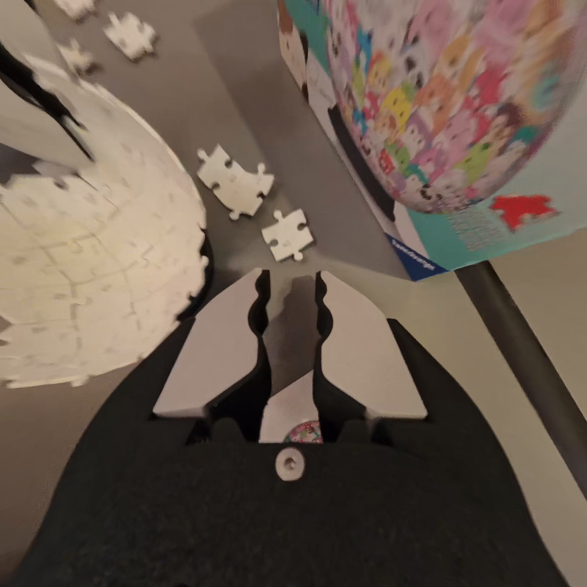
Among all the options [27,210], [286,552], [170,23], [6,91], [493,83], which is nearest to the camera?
[286,552]

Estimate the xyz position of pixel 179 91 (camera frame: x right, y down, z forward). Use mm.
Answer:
(-83, -148, 181)

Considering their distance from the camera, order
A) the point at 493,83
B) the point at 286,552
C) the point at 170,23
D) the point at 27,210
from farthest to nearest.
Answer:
the point at 170,23 → the point at 27,210 → the point at 493,83 → the point at 286,552

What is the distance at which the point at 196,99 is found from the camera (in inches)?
7.09

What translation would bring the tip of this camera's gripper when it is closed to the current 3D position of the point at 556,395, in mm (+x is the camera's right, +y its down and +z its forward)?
(163, 73, 9)

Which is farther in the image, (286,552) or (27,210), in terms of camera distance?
(27,210)

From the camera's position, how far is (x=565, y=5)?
0.049 metres

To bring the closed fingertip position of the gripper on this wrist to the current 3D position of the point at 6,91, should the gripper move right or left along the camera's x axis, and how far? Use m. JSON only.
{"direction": "left", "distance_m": 0.118}

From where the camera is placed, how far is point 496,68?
0.213 ft

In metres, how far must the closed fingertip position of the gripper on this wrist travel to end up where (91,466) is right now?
0.111

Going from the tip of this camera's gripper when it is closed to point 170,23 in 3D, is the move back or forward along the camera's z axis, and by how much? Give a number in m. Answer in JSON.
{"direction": "forward", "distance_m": 0.044}

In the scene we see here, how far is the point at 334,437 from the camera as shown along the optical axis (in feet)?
0.499

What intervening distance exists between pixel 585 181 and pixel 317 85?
0.489 ft

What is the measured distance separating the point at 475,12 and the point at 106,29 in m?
0.261

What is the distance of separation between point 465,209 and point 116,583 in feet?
0.435

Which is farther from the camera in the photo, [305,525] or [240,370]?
[240,370]

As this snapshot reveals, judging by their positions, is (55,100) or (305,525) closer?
(305,525)

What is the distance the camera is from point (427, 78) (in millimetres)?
84

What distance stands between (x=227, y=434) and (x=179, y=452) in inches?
0.41

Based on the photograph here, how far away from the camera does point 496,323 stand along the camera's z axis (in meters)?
0.158

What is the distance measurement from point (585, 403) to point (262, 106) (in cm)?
28.8

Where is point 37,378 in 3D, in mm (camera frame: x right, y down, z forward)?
(-111, 37, 107)

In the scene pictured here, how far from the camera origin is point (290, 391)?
156mm

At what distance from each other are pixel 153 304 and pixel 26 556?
0.117m

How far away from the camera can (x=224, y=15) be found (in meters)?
0.187

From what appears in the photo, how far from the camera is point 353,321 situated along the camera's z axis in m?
0.092

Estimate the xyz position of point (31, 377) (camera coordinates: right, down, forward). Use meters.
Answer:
(-0.114, 0.037, 0.107)
